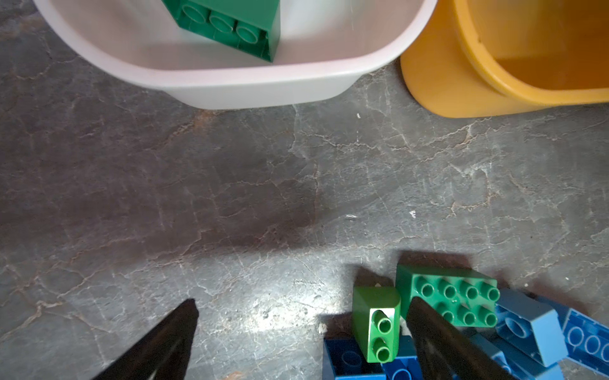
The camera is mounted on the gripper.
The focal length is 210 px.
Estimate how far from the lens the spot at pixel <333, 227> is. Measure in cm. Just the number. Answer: 15.6
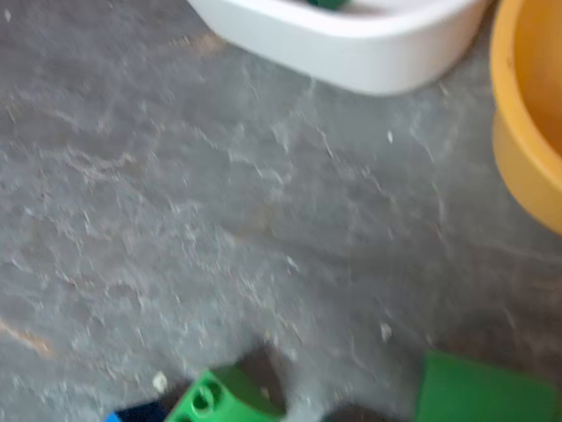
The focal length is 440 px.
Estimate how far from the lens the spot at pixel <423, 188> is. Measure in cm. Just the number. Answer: 18.7
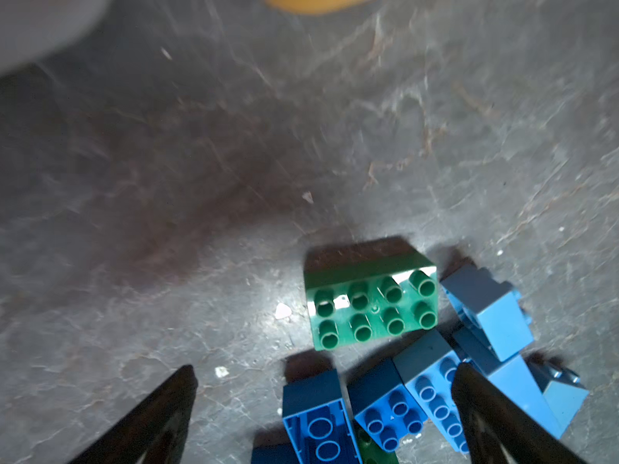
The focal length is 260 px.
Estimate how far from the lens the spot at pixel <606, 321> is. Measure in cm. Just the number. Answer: 16.1
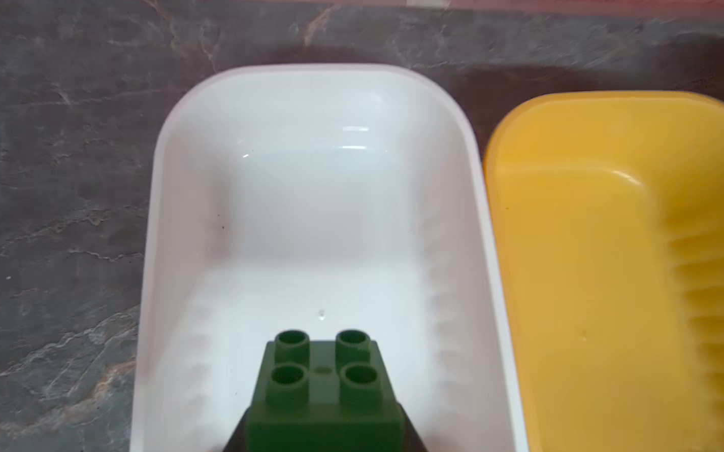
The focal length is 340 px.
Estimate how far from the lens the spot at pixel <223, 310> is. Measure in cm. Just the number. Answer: 20.4
